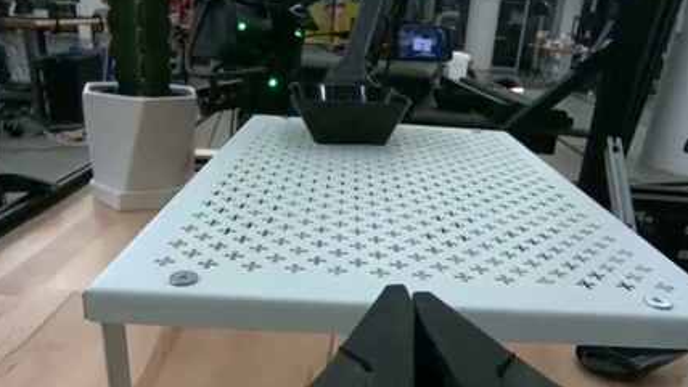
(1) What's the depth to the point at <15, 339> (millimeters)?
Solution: 394
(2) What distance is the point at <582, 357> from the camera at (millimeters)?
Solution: 441
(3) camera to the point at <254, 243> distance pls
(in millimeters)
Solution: 222
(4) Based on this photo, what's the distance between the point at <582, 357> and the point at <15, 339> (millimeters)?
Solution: 461
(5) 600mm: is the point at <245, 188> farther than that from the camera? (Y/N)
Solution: N
